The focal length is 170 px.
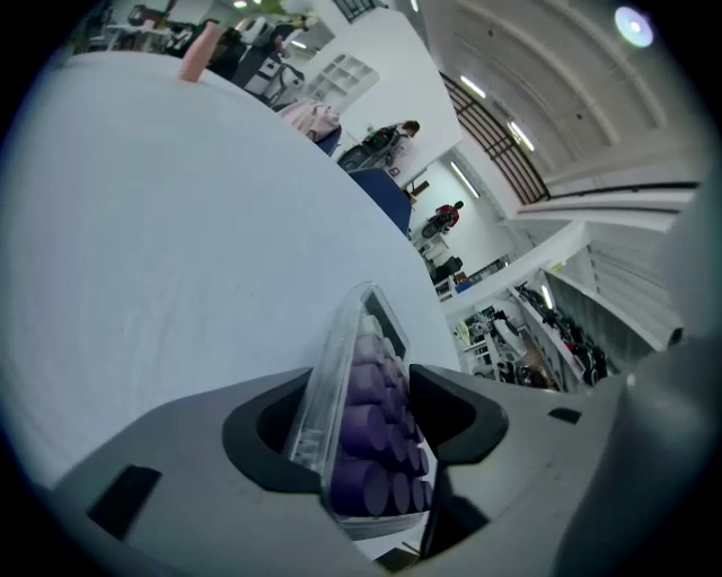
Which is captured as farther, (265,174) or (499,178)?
(499,178)

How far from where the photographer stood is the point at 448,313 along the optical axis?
1837 mm

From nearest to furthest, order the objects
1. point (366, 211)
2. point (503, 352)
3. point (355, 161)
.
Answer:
point (366, 211) → point (503, 352) → point (355, 161)

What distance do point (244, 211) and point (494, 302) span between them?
212.5cm

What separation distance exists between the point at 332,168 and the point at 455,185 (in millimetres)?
4901

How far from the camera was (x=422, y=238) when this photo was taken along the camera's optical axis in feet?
12.393

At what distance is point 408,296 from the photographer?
13.42 inches

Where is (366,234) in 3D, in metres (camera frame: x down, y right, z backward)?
(-0.105, 0.004, -0.335)

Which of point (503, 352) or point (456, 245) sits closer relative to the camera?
point (503, 352)

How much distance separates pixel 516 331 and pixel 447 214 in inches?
113.34

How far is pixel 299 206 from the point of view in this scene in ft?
0.718

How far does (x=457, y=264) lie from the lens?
4.122 m

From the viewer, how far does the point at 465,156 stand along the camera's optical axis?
2.856m

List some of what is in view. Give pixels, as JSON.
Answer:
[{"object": "tabletop", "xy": [169, 225]}, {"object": "calculator", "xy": [363, 434]}]

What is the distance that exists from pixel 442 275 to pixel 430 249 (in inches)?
30.91

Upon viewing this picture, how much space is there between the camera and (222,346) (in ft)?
0.287

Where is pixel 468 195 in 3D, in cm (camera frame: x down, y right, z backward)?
(-243.9, 277.8, -380.5)

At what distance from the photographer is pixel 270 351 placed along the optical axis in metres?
0.110
